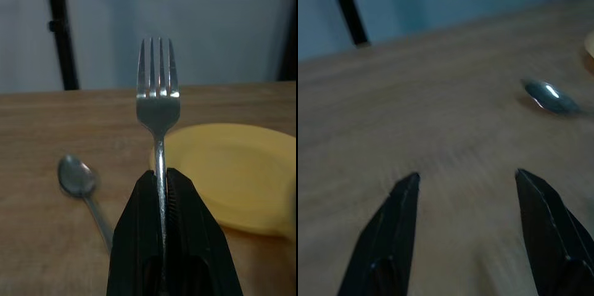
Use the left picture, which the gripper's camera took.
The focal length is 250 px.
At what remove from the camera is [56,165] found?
32.5 centimetres

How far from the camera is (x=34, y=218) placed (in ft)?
0.80

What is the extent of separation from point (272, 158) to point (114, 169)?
197 mm

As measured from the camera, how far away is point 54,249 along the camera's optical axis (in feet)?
0.69

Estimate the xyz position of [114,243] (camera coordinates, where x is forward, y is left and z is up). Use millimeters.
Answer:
(69, 9, -26)

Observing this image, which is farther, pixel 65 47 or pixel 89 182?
pixel 65 47

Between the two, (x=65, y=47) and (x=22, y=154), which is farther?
(x=65, y=47)

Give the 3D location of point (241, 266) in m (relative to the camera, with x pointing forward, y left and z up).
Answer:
(0.191, -0.069, -0.088)

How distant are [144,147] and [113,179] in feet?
0.27

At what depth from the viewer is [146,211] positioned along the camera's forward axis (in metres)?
0.08

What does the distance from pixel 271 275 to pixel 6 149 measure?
0.36 metres

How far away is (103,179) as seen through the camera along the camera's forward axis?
293 millimetres

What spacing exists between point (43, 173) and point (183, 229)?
278 millimetres

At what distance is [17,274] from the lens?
0.19 m

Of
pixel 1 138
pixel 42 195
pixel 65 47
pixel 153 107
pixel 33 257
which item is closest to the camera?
pixel 153 107

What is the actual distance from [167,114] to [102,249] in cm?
14.1

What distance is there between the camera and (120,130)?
16.04 inches

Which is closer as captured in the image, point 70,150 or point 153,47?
point 153,47

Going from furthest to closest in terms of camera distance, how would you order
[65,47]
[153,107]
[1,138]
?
[65,47] > [1,138] > [153,107]

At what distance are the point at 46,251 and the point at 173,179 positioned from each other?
0.17 metres

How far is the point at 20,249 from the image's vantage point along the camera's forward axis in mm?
212

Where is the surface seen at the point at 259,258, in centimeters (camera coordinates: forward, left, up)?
(19.7, -8.5, -8.4)

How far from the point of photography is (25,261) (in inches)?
7.90
